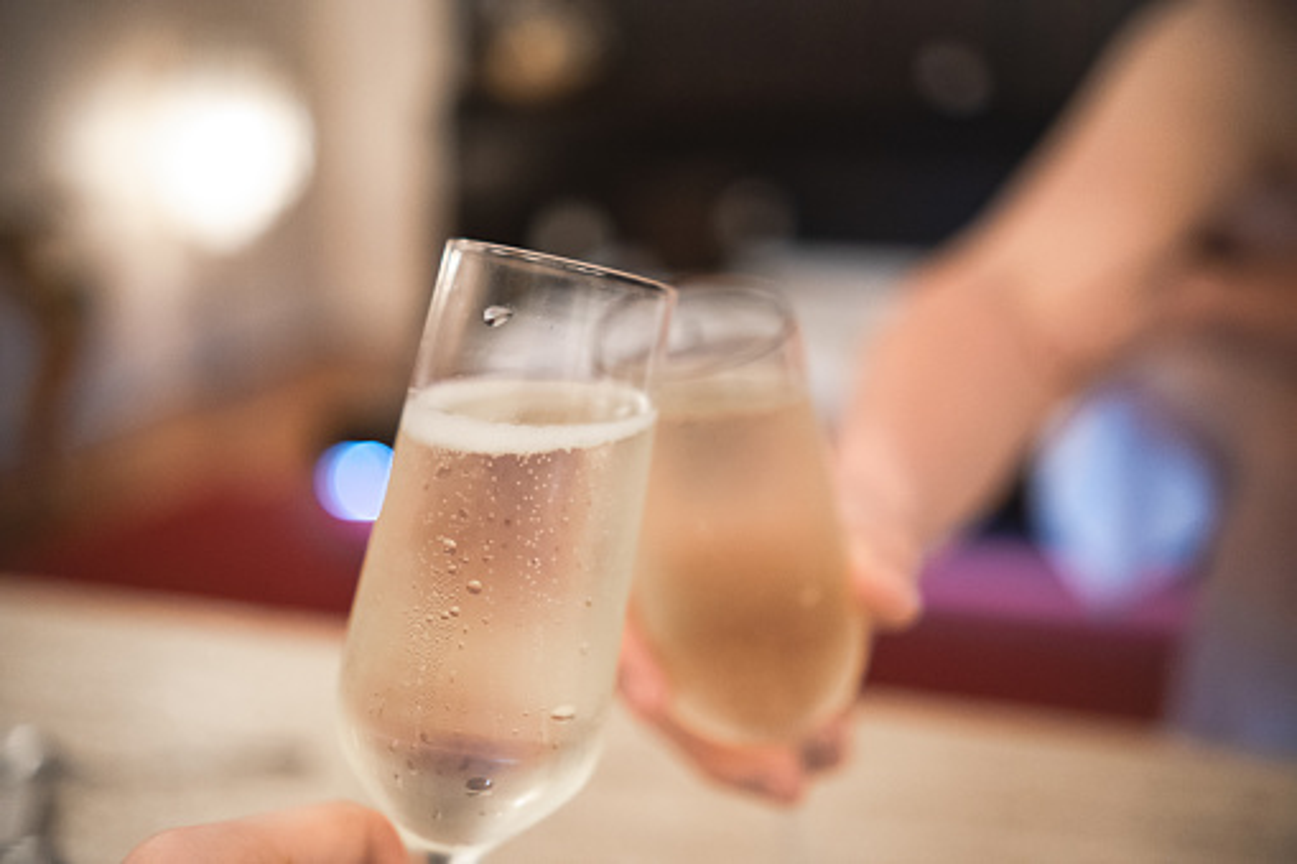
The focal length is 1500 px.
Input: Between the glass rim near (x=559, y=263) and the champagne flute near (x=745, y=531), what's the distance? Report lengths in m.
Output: about 0.095 m
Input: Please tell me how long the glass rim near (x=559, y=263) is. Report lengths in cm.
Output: about 5.4 cm
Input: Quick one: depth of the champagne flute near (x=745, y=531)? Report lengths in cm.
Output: about 39.5 cm
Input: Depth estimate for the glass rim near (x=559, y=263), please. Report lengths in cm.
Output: about 34.4 cm
